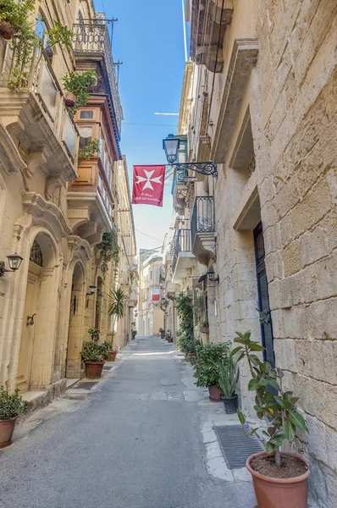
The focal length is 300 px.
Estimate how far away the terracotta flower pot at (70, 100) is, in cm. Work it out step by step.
Endpoints: (69, 92), (69, 108)
Actual size: about 32.4 cm
Apparent size = 108 - 92 = 16 px
Depth = focal length * actual size / apparent size = 300 * 32.4 / 16 = 607.5 cm
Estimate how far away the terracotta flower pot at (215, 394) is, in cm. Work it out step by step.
Endpoints: (214, 385), (214, 402)
Actual size: about 31.0 cm
Apparent size = 402 - 385 = 17 px
Depth = focal length * actual size / apparent size = 300 * 31.0 / 17 = 547.1 cm
